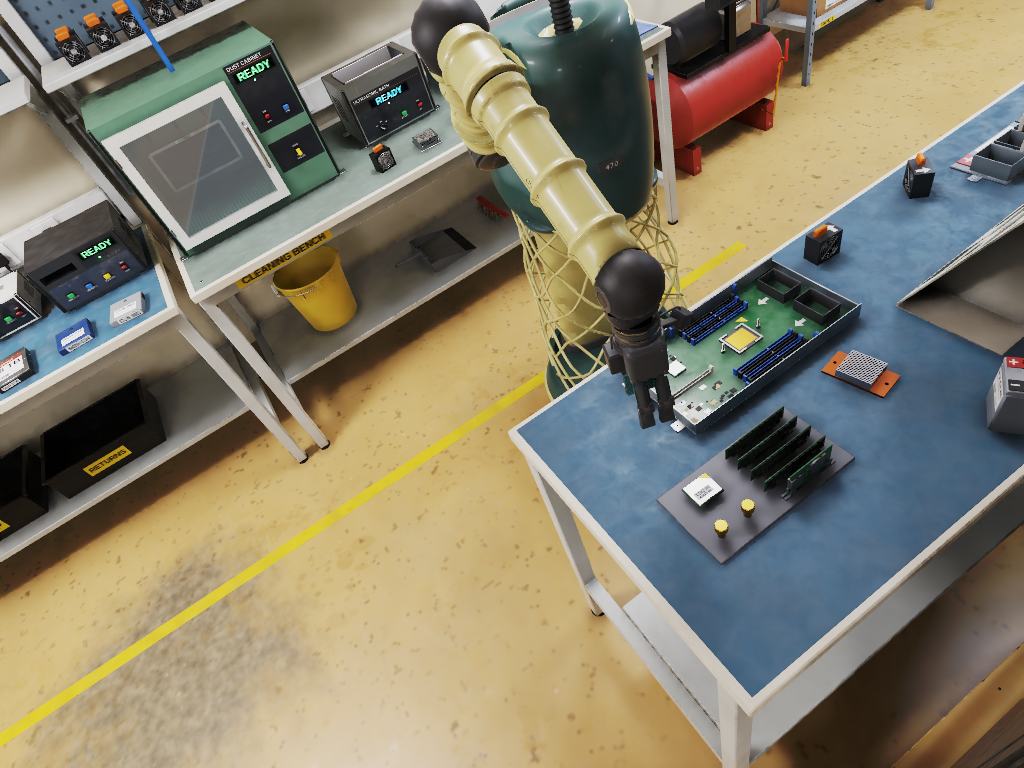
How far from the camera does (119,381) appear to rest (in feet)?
8.733

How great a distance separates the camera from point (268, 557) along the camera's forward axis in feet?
7.438

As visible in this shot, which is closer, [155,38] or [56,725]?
[155,38]

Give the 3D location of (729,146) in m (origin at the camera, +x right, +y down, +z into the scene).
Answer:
(1.109, -1.211, 3.200)

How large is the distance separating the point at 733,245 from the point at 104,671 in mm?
2880

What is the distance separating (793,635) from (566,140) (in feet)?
3.506

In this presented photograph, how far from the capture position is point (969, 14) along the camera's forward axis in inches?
134.92

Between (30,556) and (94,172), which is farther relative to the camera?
(30,556)

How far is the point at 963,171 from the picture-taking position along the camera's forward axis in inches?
54.53

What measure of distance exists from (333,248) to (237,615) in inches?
56.19

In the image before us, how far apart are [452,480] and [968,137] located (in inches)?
69.97

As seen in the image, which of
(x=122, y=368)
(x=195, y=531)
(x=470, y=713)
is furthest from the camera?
(x=122, y=368)

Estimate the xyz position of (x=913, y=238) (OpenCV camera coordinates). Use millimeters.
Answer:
(831, -301, 1299)

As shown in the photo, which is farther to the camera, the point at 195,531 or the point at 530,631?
the point at 195,531

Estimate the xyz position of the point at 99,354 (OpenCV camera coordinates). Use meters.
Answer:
(-1.219, -0.087, 1.855)

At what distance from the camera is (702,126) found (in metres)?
2.922

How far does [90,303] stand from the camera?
6.695 ft

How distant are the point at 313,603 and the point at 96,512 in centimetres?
124.0

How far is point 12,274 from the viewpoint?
6.817 ft

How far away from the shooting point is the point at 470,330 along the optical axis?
2.791 metres

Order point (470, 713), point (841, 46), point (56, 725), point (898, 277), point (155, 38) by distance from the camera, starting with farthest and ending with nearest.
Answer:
point (841, 46)
point (56, 725)
point (155, 38)
point (470, 713)
point (898, 277)

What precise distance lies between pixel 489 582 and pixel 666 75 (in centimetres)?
198.0

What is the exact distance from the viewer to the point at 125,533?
2528 millimetres
